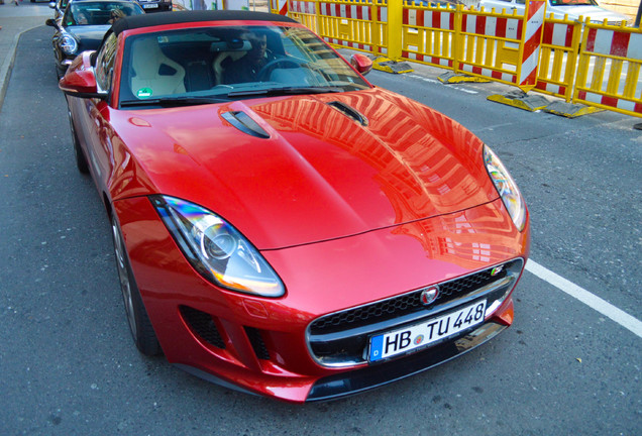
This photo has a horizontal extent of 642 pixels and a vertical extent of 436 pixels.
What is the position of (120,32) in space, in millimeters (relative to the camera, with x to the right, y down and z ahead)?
(-1238, -1144, 3375)

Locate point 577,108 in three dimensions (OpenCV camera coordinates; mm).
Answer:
(3140, -1339, 6680)

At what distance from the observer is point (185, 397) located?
2258 millimetres

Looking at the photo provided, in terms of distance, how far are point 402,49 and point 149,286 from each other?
906 cm

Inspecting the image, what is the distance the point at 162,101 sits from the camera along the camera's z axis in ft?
9.75

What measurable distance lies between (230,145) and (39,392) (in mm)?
1330

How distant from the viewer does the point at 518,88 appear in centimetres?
778

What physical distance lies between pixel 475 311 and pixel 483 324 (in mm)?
138

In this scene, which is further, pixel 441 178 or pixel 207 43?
pixel 207 43

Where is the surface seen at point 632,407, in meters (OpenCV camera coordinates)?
(1.23, 0.74, 2.15)

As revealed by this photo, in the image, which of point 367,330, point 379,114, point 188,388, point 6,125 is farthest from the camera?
point 6,125

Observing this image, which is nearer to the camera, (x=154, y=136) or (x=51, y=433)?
(x=51, y=433)

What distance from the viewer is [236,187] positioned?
7.09 ft

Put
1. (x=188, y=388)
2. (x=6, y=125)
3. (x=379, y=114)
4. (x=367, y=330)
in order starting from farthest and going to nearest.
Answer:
(x=6, y=125), (x=379, y=114), (x=188, y=388), (x=367, y=330)

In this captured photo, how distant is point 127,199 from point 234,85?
120 centimetres

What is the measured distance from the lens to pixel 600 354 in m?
2.47

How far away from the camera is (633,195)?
4.23m

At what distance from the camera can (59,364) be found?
8.13 ft

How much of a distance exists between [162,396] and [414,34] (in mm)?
8898

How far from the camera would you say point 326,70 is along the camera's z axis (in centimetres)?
349

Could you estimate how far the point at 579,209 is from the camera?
399 centimetres

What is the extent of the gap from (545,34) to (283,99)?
5.60 metres

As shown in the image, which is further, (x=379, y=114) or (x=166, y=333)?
(x=379, y=114)
